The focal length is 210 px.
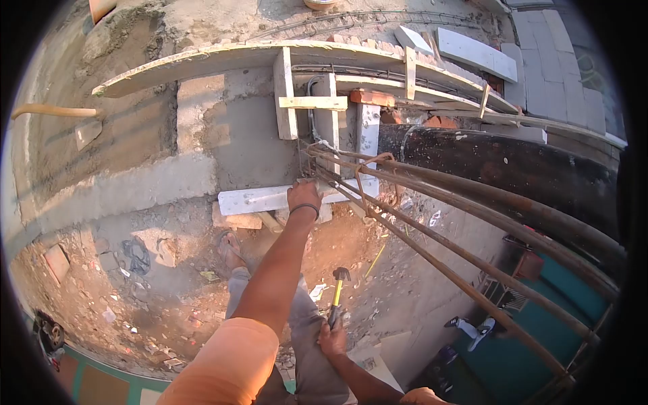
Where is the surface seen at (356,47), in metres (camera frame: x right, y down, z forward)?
(0.113, -0.432, 0.469)

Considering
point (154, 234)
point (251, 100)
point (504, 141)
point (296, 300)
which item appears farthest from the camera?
point (154, 234)

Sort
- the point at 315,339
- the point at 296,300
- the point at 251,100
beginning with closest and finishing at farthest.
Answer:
1. the point at 315,339
2. the point at 251,100
3. the point at 296,300

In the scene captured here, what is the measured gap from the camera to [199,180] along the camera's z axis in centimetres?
64.4

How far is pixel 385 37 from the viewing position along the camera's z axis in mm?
798

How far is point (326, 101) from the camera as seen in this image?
1.629ft

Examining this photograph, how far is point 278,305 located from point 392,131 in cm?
65.2

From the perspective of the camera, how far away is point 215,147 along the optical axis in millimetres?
626

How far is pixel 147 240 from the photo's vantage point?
0.751m

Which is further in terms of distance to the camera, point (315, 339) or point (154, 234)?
point (154, 234)

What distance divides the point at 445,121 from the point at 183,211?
1.462m

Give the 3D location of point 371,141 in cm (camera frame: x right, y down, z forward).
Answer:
(20.2, -20.8, 72.5)

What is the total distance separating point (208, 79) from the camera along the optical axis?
21.07 inches

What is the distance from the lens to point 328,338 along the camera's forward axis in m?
0.459

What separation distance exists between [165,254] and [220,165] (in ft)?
1.731

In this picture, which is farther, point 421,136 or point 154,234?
point 154,234

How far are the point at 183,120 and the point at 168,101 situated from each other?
0.557 ft

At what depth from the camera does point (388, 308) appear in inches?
58.72

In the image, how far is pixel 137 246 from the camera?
729mm

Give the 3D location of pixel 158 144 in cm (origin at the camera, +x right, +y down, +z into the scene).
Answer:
(-65.5, -22.4, 64.9)

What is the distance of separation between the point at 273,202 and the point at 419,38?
111.5 cm

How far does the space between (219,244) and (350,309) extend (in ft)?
3.255
